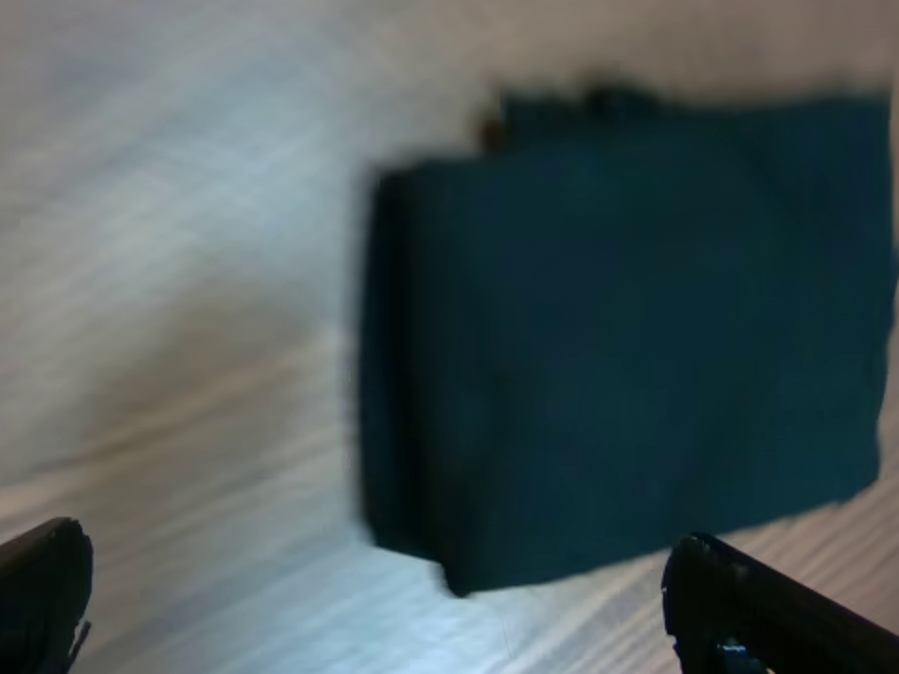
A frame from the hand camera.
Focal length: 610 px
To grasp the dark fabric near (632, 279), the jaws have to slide right.
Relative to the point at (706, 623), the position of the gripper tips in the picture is higher.
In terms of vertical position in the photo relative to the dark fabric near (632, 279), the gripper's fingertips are further down.
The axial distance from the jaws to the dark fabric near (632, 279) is 15.0 cm.
